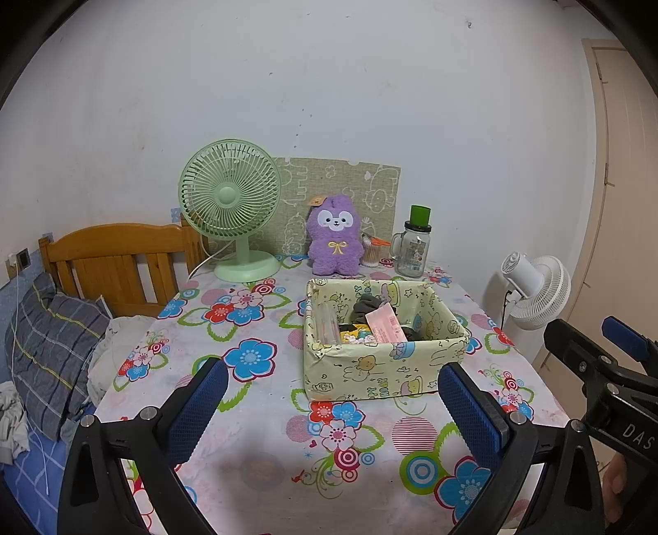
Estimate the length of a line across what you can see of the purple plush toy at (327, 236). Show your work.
Real size ≈ 12.9 cm
Endpoints: (310, 238), (360, 234)
Apparent size = √((360 - 310)² + (238 - 234)²) = 50 px
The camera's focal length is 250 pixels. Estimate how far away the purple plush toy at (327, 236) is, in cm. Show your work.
Depth = focal length · real size / apparent size = 250 · 12.9 / 50 = 64.5 cm
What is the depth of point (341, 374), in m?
0.27
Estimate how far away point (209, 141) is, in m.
0.56
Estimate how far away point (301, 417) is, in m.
0.27
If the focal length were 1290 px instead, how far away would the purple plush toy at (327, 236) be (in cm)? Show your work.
Depth = focal length · real size / apparent size = 1290 · 12.9 / 50 = 332.8 cm
